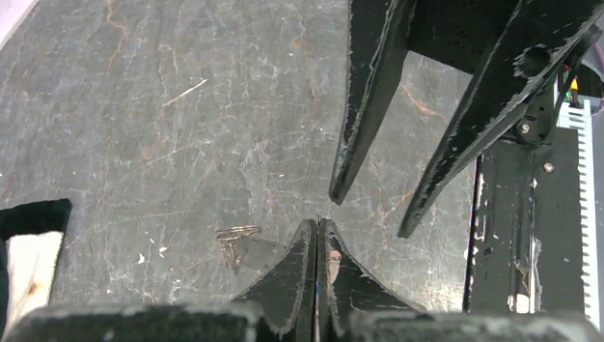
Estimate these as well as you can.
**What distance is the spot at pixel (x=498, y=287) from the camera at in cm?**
41.9 centimeters

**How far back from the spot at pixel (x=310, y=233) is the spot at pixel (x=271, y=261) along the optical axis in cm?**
32.5 centimeters

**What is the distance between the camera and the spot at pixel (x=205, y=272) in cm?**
45.7 centimeters

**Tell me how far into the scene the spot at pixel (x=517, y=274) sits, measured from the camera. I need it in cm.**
42.2 centimeters

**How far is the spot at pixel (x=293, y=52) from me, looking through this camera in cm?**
59.1 centimeters

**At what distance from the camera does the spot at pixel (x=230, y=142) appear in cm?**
53.2 centimeters

